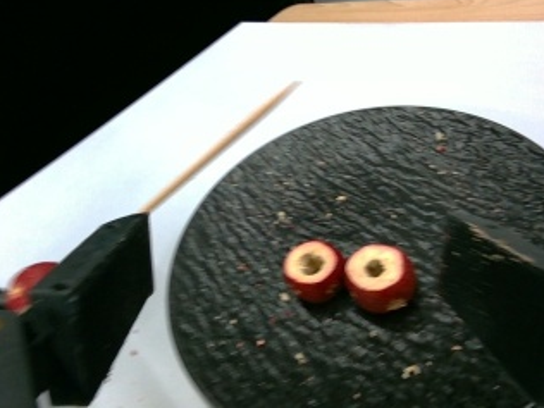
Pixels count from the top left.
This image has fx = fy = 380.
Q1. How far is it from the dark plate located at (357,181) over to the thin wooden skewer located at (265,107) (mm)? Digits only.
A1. 168

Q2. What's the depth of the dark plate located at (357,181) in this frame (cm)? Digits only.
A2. 23

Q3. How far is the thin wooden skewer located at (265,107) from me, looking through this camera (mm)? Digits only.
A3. 368

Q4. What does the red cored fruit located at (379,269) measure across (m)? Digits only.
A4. 0.03

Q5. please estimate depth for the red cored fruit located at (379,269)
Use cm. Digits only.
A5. 17

